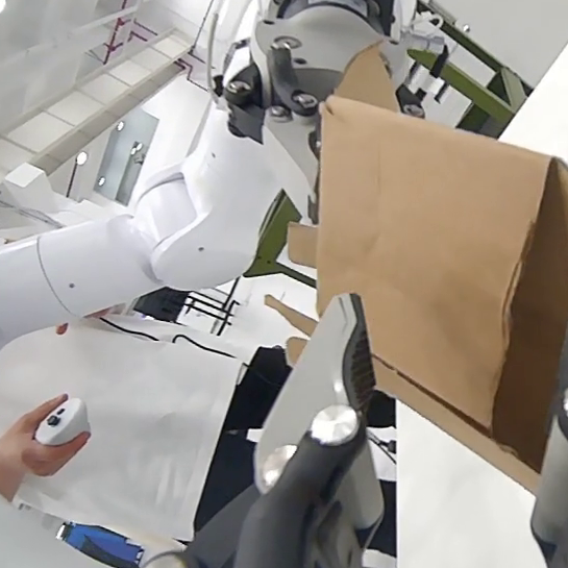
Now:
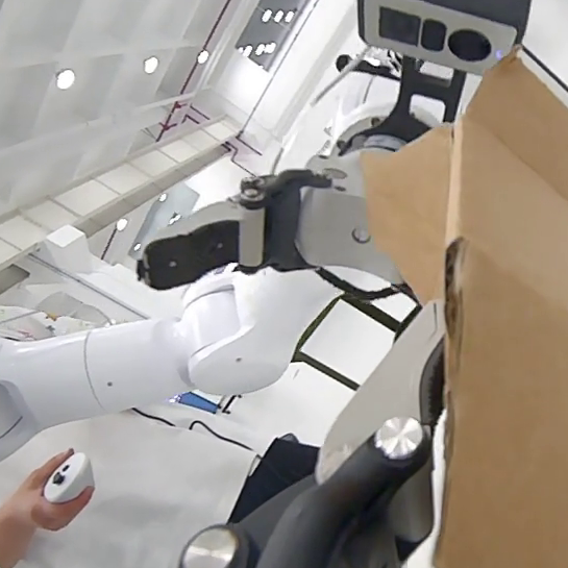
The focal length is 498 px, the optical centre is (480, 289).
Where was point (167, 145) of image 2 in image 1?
[115, 67]
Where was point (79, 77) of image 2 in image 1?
[11, 0]
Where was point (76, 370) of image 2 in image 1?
[33, 275]
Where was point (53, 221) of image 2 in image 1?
[9, 160]
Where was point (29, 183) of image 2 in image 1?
out of view
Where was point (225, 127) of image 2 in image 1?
[175, 42]
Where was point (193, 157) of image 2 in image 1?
[145, 79]
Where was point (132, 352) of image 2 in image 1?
[86, 253]
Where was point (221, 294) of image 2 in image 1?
[171, 184]
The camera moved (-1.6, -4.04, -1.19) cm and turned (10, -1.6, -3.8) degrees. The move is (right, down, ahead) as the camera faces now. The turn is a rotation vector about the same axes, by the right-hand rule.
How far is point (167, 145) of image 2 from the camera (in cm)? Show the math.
In image 1: (115, 67)
Lens distortion: too large to triangulate
Depth by eye ≈ 611.3 cm
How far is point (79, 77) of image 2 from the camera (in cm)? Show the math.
In image 1: (11, 0)
Lens distortion: too large to triangulate
Depth by eye ≈ 488.4 cm
